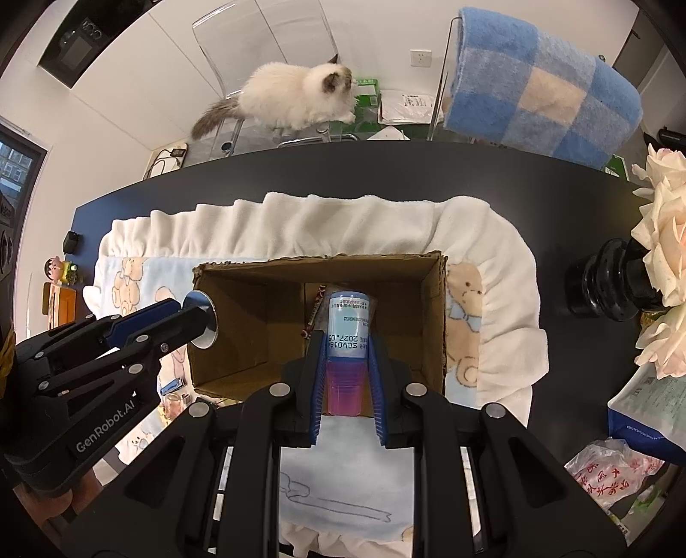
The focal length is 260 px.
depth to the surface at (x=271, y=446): 5.4 cm
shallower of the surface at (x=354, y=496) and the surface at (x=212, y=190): The surface at (x=354, y=496)
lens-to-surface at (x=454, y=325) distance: 27.0 cm
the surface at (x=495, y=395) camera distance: 24.1 cm
